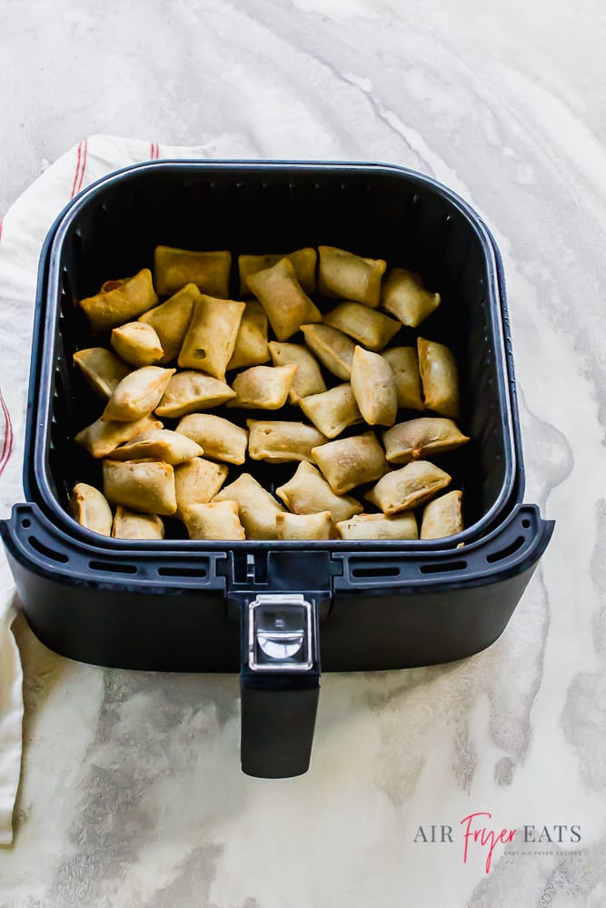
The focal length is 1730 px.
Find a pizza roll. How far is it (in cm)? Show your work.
Pixel: (315, 495)
Opposite edges: (284, 483), (358, 513)
Apparent size = sqrt((358 - 284)^2 + (513 - 483)^2) = 80 px
Physical size ≈ 3.9 cm
Distance from the camera = focal length * physical size / apparent size = 1730 * 3.9 / 80 = 84.3 cm
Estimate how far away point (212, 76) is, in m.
1.055
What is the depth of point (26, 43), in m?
1.064
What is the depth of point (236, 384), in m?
0.884
